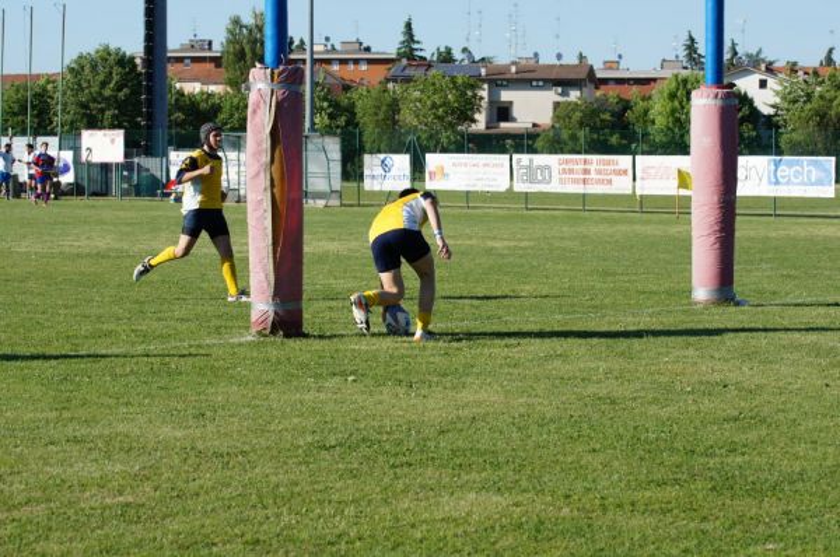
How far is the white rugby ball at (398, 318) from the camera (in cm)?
1446.1
